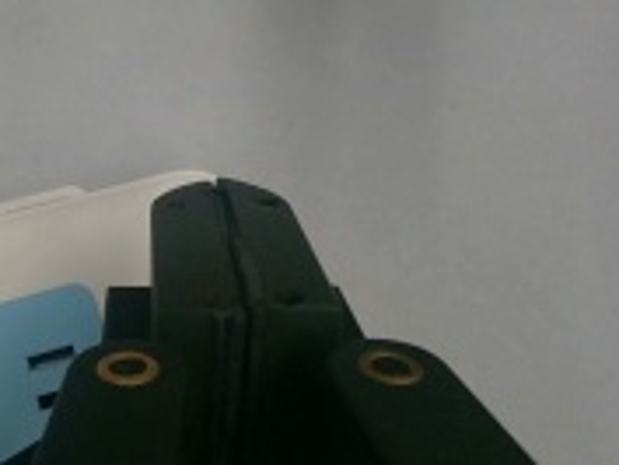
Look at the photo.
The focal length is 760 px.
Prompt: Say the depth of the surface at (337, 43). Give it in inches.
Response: 7.2in

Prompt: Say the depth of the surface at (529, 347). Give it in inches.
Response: 7.0in

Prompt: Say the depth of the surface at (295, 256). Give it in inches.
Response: 3.3in

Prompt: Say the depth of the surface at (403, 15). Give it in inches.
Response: 7.5in

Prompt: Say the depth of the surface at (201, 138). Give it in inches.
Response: 6.6in

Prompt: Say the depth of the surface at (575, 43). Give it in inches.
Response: 7.9in

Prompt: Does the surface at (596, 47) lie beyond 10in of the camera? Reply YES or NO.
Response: NO

